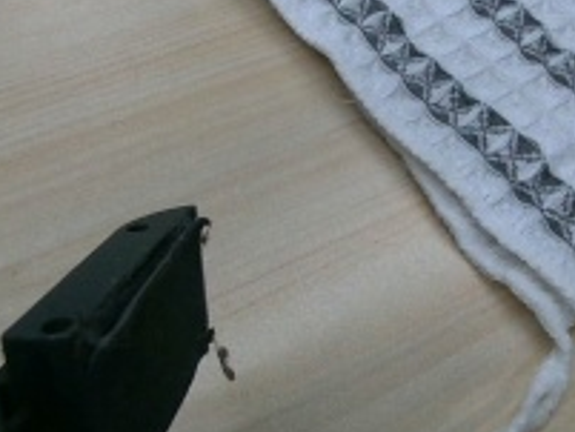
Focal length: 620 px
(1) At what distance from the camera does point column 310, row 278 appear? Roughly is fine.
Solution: about 14 cm
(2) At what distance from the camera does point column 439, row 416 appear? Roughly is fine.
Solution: about 13 cm
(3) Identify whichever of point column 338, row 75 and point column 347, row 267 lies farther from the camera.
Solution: point column 338, row 75
